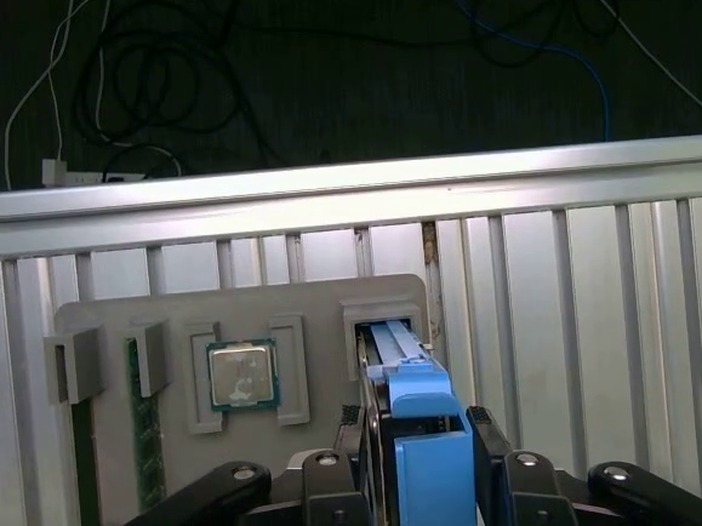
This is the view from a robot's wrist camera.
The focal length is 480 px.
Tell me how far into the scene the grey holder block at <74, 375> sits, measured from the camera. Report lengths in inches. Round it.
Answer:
9
